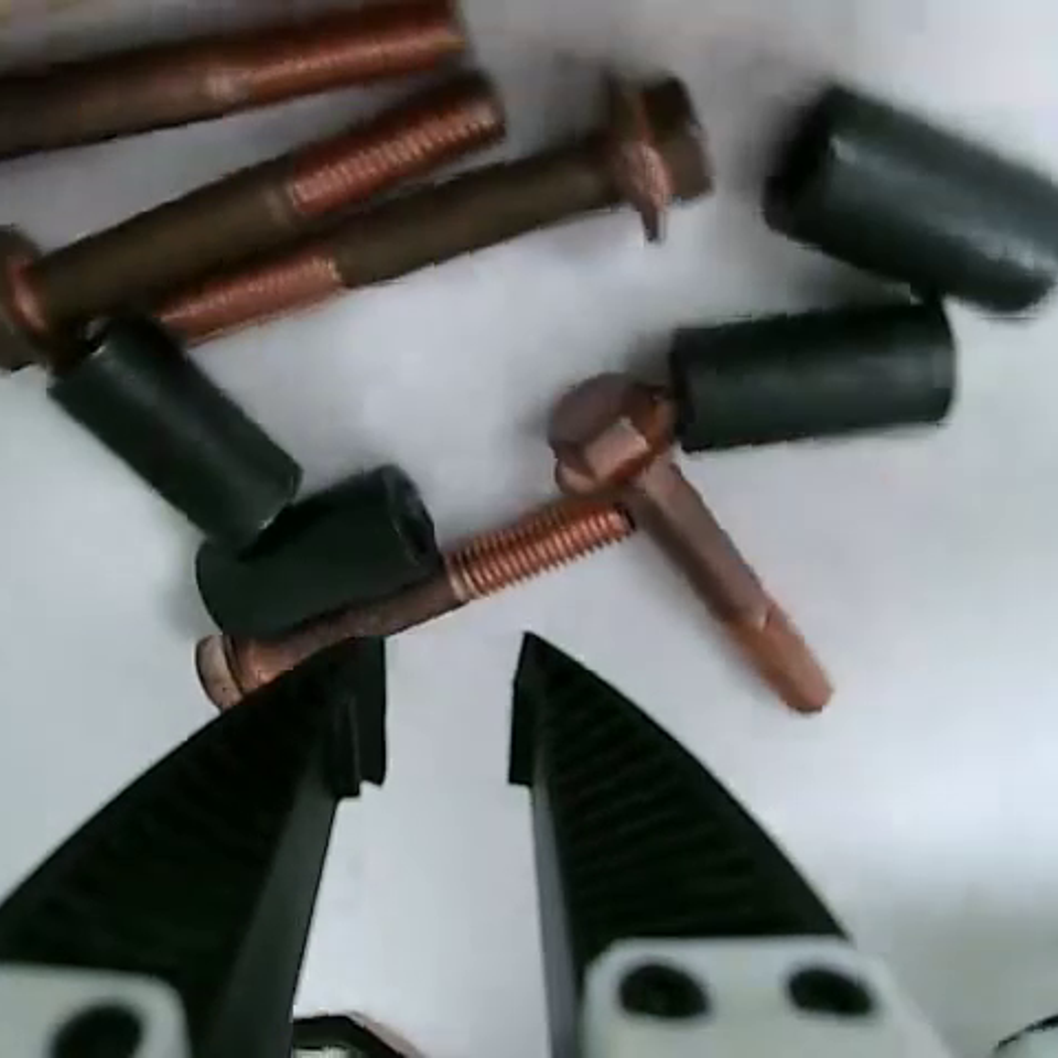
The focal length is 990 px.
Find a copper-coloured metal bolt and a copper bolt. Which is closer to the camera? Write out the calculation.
Copper-coloured metal bolt: pixel (20, 303), depth ≈ 13.3 cm
Copper bolt: pixel (574, 527), depth ≈ 15.5 cm
Compare the depths: 13.3 < 15.5
Answer: copper-coloured metal bolt
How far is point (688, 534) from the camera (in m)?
0.154
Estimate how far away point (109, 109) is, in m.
0.124
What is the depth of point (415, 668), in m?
0.184
